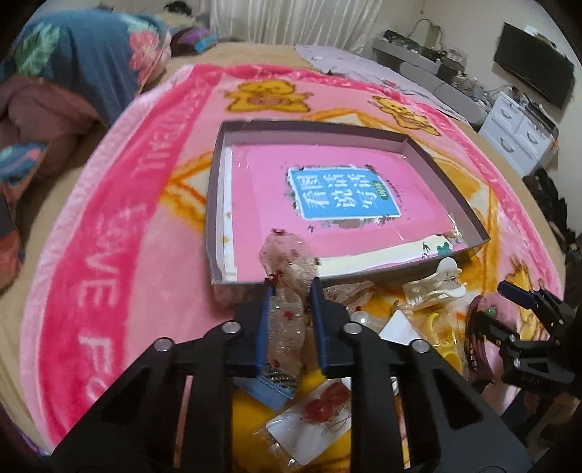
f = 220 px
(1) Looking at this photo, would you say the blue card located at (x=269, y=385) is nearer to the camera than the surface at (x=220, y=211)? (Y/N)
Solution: Y
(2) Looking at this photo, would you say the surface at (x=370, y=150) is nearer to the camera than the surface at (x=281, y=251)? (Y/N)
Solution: N
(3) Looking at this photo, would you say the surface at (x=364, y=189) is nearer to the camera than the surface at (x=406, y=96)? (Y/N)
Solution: Y
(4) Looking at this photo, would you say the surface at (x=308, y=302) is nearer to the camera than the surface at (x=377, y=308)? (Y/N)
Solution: Y
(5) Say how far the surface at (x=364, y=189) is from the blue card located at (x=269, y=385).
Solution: around 22.8 cm
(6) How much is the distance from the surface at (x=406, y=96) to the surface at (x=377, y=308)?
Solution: around 85.0 cm
